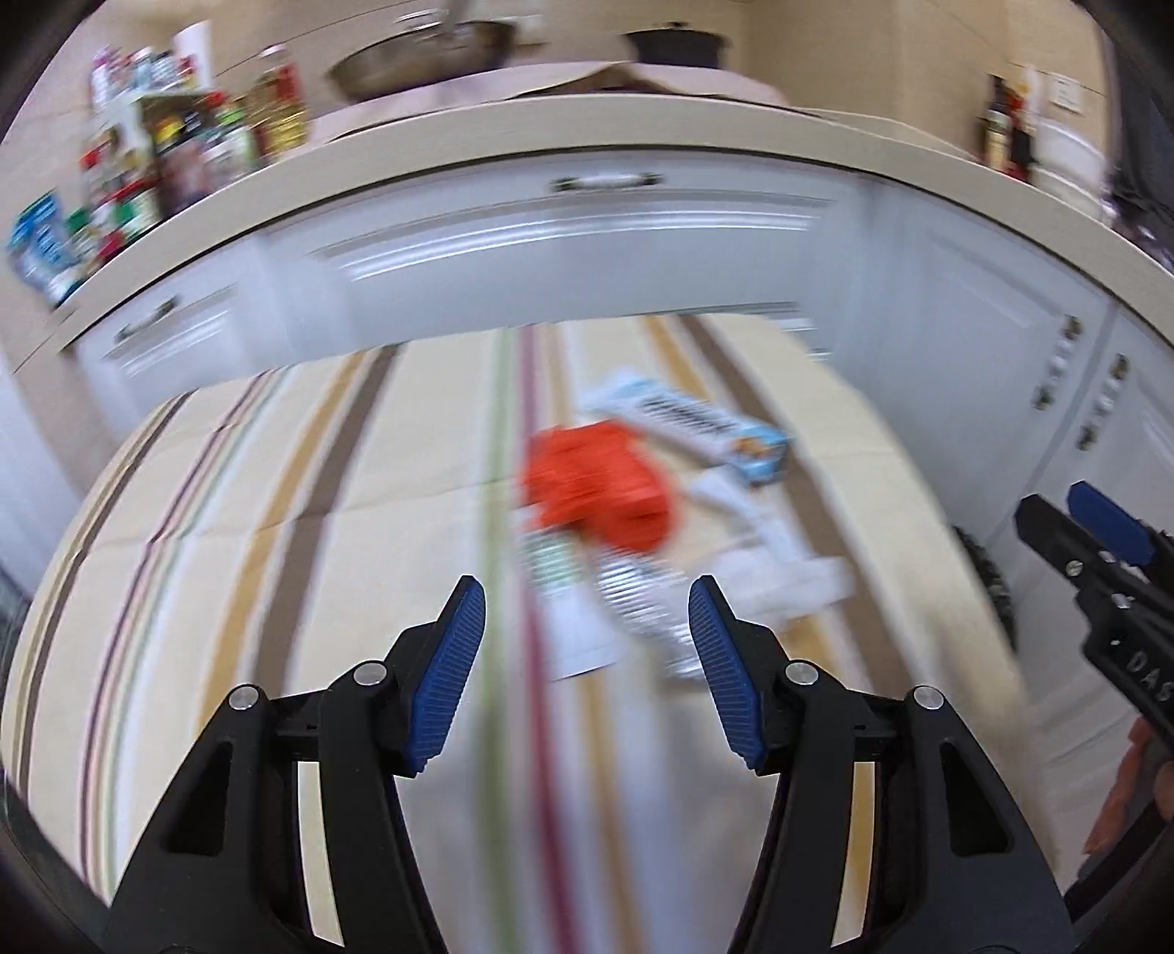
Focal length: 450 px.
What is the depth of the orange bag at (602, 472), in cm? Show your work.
True size ≈ 5.5 cm
Opposite edges: (588, 533), (615, 423)
Size in the image = √((615 - 588)² + (533 - 423)²) = 113 px
Depth = focal length × true size / size in the image = 450 × 5.5 / 113 = 21.9 cm
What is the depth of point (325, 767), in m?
0.050
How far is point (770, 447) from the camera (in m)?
0.219
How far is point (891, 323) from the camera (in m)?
0.547
